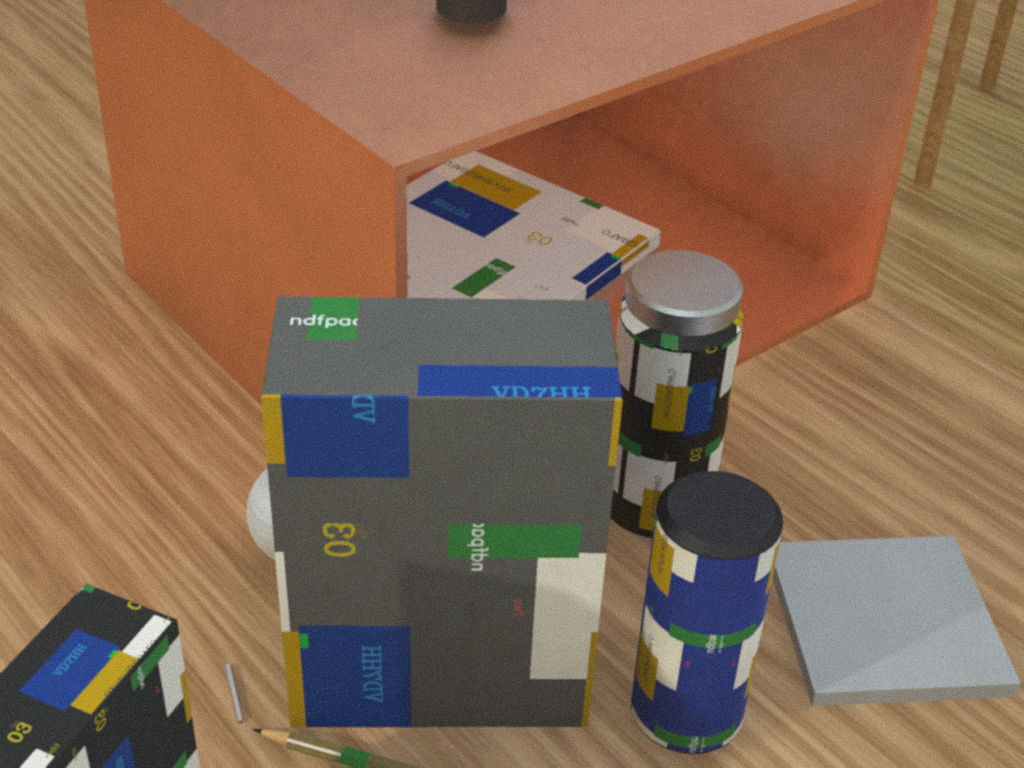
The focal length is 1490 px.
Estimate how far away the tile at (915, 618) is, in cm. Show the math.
Physical span ~ 10.4 cm
Edges: (787, 624), (989, 615)
Apparent span = sqrt((989 - 787)**2 + (624 - 615)**2) = 202 px
Depth = focal length * physical span / apparent span = 1490 * 10.4 / 202 = 76.7 cm
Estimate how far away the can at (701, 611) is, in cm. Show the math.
Physical span ~ 5.1 cm
Edges: (644, 604), (763, 620)
Apparent span = sqrt((763 - 644)**2 + (620 - 604)**2) = 120 px
Depth = focal length * physical span / apparent span = 1490 * 5.1 / 120 = 63.3 cm
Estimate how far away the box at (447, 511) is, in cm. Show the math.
Physical span ~ 13.8 cm
Edges: (271, 511), (610, 511)
Apparent span = 610 - 271 = 339 px
Depth = focal length * physical span / apparent span = 1490 * 13.8 / 339 = 60.7 cm
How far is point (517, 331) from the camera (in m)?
0.60
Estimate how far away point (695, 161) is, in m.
1.06
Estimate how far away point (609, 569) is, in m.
0.78
